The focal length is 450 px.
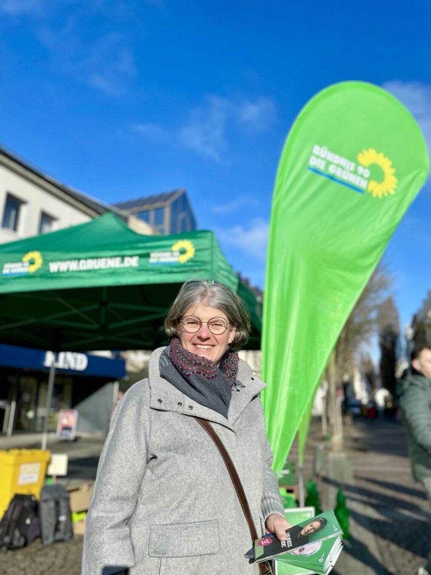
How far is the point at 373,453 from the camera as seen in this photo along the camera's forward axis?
1572 cm

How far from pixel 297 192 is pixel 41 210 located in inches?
714

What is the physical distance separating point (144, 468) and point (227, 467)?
0.28 metres

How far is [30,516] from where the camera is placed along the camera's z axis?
5379 mm

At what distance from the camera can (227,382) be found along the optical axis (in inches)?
69.2

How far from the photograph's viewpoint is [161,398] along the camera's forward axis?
1.56 m

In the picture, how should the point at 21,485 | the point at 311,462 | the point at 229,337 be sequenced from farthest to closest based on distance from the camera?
the point at 311,462
the point at 21,485
the point at 229,337

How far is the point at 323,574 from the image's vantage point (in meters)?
1.31

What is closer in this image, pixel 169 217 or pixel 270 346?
pixel 270 346

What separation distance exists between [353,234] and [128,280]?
81.1 inches

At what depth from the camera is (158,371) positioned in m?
1.66

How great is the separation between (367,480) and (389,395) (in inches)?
2000

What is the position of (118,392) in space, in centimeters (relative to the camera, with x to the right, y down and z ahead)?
(-467, 505, 2172)

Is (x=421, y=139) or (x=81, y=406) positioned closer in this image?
(x=421, y=139)

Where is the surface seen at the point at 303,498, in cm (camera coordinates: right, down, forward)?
(96, 232, 494)

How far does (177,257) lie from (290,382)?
4.98 feet

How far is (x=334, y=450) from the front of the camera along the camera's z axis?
16.3 metres

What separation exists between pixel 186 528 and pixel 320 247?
8.52 feet

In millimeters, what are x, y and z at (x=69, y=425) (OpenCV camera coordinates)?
(-4433, 4181, 13617)

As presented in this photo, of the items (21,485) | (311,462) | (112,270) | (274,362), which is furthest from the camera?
(311,462)

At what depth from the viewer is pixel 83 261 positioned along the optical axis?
4.37 meters

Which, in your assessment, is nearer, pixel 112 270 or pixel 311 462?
pixel 112 270

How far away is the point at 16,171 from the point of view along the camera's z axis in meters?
18.3
